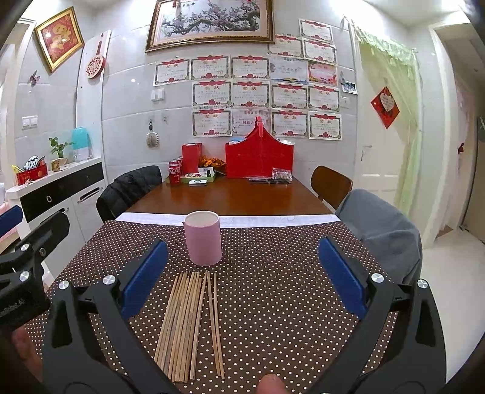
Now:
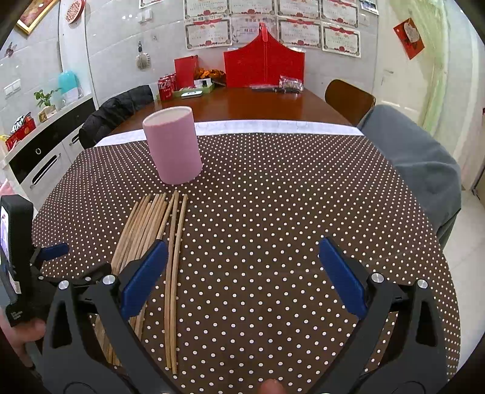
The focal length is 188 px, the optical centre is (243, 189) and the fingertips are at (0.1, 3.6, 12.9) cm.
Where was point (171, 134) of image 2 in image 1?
[205, 233]
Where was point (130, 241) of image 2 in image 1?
[179, 301]
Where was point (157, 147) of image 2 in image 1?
[194, 240]
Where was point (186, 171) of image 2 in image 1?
[212, 257]
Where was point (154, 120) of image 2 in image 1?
[193, 221]
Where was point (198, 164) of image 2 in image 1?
[220, 253]
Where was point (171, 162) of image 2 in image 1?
[203, 251]
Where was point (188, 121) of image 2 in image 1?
[217, 224]
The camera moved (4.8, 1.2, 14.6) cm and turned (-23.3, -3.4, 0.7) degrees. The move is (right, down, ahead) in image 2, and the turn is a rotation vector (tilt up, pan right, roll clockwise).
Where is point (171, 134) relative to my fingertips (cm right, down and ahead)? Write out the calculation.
In image 1: (205, 233)
Lens distortion: too large to triangulate
Estimated depth: about 24.2 cm
Right of the camera: about -10.2 cm
Down from the camera: about -7.7 cm
Offset = (right, down, depth) - fingertips = (-10.2, -7.7, 24.2) - (0.1, 3.6, 12.9) = (-10.3, -11.3, 11.3) cm
Is that point where the fingertips would close? no
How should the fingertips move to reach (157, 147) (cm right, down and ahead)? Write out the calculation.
In image 1: (194, 240)
Lens distortion: too large to triangulate
Estimated depth: about 25.2 cm
Right of the camera: about -12.7 cm
Down from the camera: about -6.2 cm
Offset = (right, down, depth) - fingertips = (-12.7, -6.2, 25.2) - (0.1, 3.6, 12.9) = (-12.8, -9.8, 12.3) cm
Is that point where the fingertips would close? no
